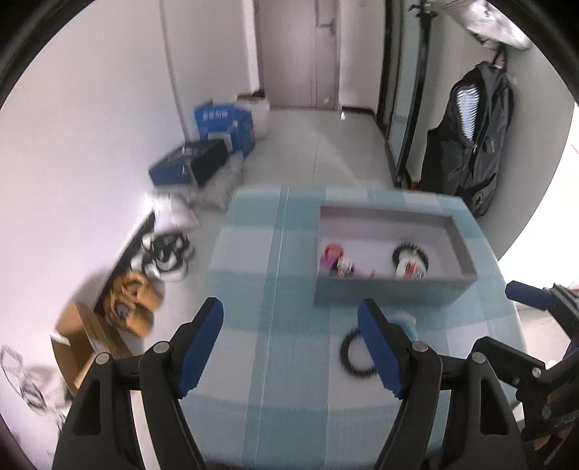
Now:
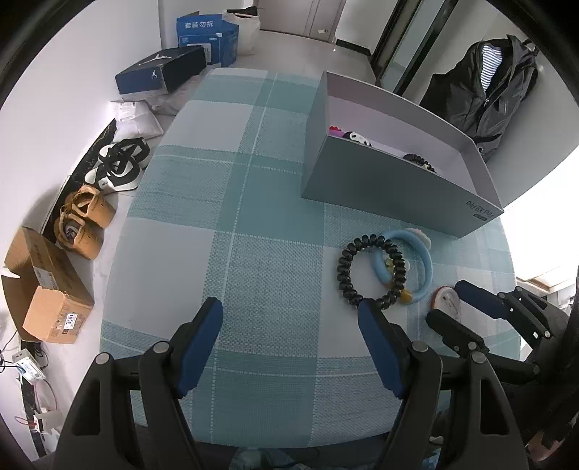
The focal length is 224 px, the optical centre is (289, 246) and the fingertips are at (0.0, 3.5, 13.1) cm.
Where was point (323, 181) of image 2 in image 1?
[325, 296]
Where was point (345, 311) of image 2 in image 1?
[346, 378]
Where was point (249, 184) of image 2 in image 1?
[277, 298]
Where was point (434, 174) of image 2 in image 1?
[409, 275]
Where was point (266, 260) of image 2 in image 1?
[292, 349]
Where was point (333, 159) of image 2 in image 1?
[327, 286]
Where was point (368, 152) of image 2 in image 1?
[350, 282]
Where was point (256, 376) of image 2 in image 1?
[286, 422]
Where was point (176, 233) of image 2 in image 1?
[231, 336]
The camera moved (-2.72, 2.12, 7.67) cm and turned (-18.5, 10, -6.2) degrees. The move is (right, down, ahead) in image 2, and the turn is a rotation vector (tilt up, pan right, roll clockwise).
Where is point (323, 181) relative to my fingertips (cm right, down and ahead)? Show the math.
Match in image 1: (325, 296)
Lens distortion: too large to triangulate
Estimated depth ~ 14.2 cm
Right of the camera ~ 2.2 cm
Down from the camera ~ -4.3 cm
From the fingertips = (right, down, depth) - fingertips = (2.2, -4.3, 14.2) - (0.0, 3.5, 13.1) = (2.2, -7.8, 1.1) cm
Between the fingers? no
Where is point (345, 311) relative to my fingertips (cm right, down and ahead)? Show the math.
Match in image 1: (346, 378)
Lens distortion: too large to triangulate
Estimated depth ~ 13.8 cm
Right of the camera ~ 3.7 cm
Down from the camera ~ 4.2 cm
From the fingertips = (right, down, depth) - fingertips = (3.7, 4.2, 13.8) - (0.0, 3.5, 13.1) = (3.7, 0.7, 0.7) cm
Between the fingers? maybe
